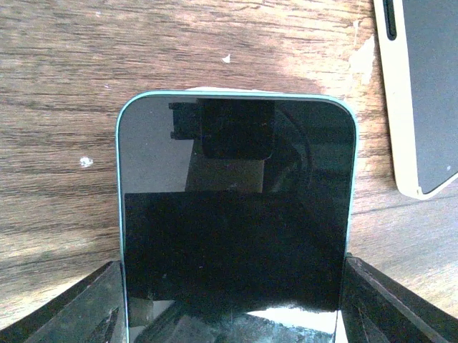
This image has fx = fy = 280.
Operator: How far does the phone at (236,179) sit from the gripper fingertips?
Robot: 36 millimetres.
